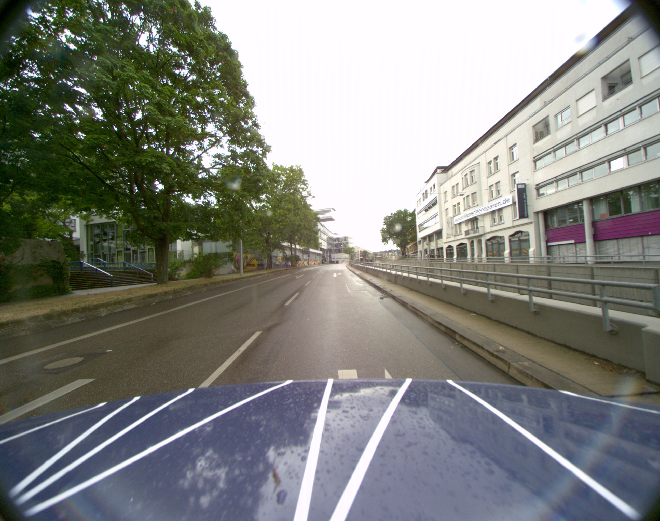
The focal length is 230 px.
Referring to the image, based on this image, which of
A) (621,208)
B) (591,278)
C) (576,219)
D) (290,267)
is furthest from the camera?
(290,267)

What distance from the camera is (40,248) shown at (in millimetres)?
13840

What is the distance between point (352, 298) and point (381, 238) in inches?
2829

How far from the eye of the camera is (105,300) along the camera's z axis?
9.50 meters

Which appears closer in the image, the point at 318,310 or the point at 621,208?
the point at 318,310

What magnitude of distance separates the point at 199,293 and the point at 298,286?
5629 mm

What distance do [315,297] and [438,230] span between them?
45.7 meters

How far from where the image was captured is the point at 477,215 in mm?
34451

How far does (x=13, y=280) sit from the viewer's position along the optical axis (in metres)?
12.6

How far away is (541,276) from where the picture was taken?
1249cm

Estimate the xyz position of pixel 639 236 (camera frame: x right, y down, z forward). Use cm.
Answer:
(2361, -199, 1774)

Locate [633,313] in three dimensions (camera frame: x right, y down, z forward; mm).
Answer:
(11299, 1891, 8678)

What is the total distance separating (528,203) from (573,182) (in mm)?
4845

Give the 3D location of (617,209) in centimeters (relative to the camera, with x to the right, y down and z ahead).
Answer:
(2825, -527, 2285)

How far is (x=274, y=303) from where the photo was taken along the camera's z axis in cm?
943

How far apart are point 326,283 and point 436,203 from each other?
42.4m

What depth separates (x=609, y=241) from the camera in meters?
19.7

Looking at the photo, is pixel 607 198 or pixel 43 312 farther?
pixel 607 198

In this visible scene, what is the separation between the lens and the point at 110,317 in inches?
306

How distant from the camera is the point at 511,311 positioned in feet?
13.5

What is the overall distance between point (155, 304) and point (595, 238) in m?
32.9

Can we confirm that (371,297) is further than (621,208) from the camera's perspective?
No

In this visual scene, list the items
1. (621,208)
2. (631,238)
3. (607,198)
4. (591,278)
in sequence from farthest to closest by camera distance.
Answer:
(621,208) → (607,198) → (631,238) → (591,278)
